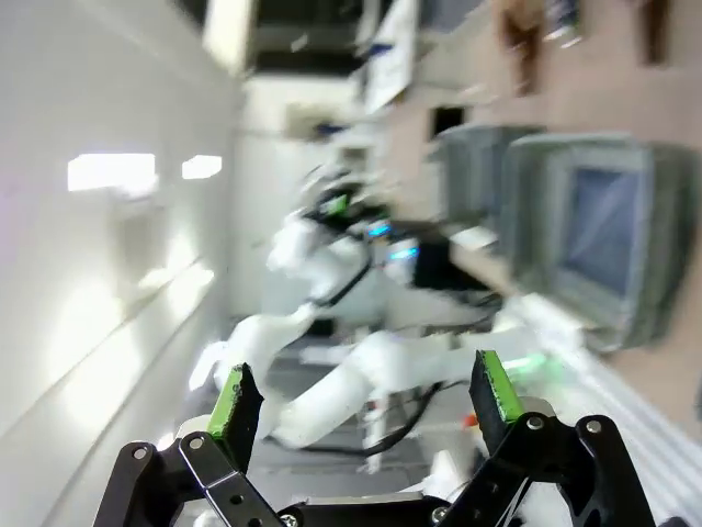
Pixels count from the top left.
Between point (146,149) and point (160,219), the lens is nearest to point (146,149).
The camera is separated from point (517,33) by 0.62 m.
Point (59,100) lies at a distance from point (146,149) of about 1.13 m.
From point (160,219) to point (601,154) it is 3.30 m.
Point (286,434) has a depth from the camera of 0.86 m.
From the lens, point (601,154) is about 0.44 m away.
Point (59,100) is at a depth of 1.55 m.
